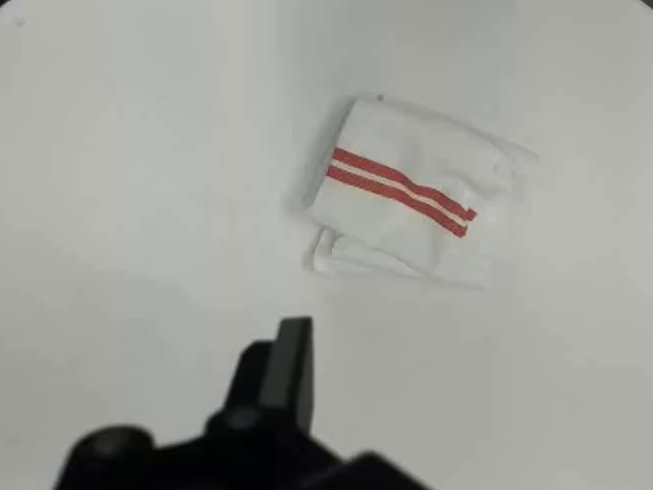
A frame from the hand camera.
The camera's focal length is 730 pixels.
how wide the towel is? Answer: Around 0.161 m
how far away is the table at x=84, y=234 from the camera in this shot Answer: Around 0.641 m
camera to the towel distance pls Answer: Around 0.619 m
